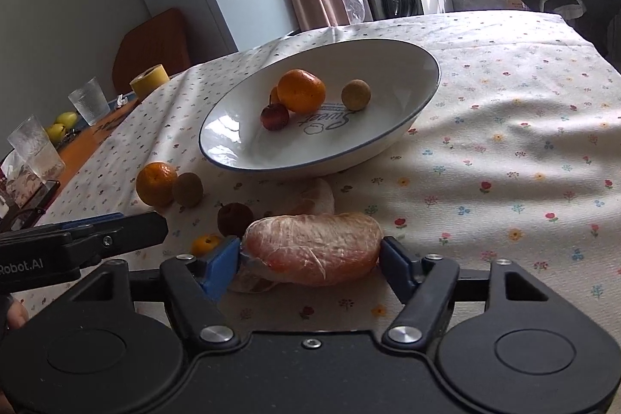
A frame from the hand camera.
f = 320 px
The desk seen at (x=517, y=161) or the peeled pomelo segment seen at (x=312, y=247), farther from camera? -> the desk
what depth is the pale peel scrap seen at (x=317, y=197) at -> 18.7 cm
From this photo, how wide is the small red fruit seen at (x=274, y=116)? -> 2.5 cm
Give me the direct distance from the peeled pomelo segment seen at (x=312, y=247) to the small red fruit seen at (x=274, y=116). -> 16.2 cm
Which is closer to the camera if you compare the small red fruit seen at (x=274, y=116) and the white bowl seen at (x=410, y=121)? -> the white bowl
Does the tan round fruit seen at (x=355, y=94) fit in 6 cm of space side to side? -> yes
